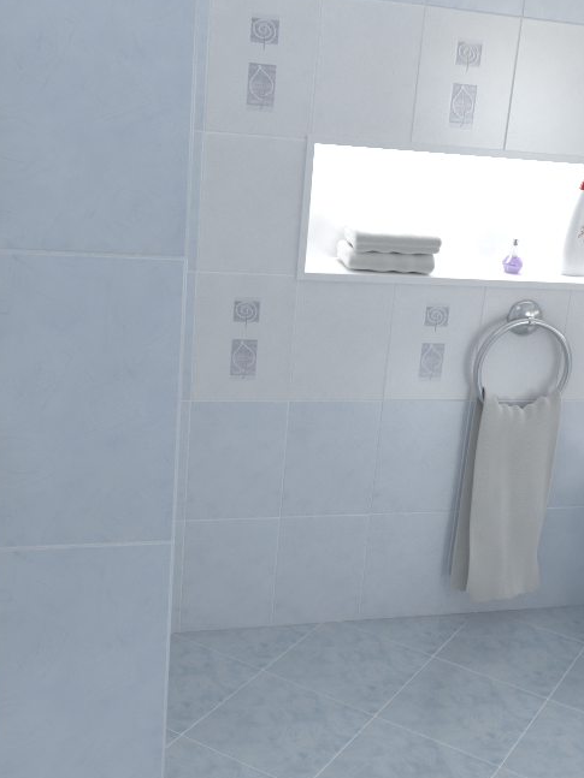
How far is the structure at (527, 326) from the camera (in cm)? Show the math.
Edges: (534, 302), (479, 402)
Real size: about 31.1 cm
Size in the image = sqrt((534 - 479)^2 + (402 - 302)^2) = 114 px
Focal length: about 1070 px
Depth = focal length * real size / size in the image = 1070 * 31.1 / 114 = 291.9 cm
